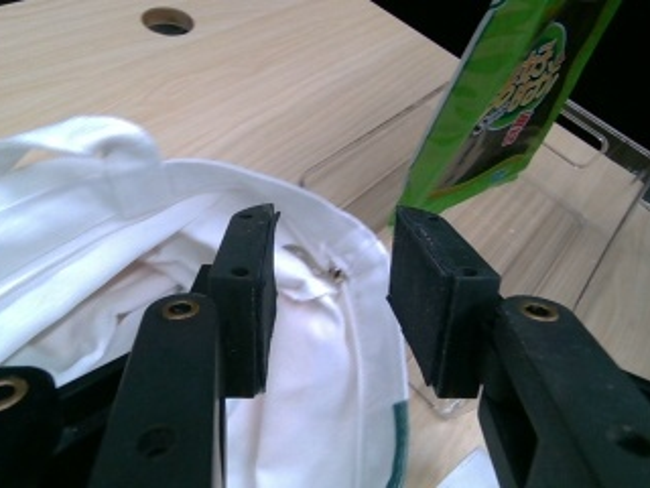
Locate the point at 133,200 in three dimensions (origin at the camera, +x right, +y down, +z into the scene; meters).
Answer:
(-0.088, -0.020, 0.197)

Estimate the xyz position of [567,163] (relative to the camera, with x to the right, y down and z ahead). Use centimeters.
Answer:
(24.3, -8.1, 45.2)

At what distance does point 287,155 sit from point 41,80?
7.94 inches

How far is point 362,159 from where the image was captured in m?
0.379

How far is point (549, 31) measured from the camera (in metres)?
0.186

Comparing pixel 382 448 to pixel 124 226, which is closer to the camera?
pixel 382 448

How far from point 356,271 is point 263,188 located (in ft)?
0.193

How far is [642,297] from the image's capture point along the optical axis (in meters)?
0.371

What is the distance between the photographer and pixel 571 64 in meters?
0.216

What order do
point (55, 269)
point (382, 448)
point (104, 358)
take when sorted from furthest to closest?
point (104, 358), point (55, 269), point (382, 448)

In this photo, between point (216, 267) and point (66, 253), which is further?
point (66, 253)

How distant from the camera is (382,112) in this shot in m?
0.424

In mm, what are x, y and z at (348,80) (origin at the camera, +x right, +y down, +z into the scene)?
(22, -163, 440)

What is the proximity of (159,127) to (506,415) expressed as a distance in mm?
331

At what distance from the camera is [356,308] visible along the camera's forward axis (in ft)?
0.683

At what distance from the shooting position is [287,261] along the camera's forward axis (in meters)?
0.216

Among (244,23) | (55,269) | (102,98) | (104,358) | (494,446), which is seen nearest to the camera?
(494,446)

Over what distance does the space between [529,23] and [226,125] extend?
0.809 feet

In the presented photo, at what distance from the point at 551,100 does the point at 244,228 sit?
0.201 m

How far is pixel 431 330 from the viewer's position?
0.289 feet

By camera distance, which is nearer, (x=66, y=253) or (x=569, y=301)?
(x=66, y=253)

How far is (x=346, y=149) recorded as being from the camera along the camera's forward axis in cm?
38.1

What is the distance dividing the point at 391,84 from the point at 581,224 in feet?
0.735
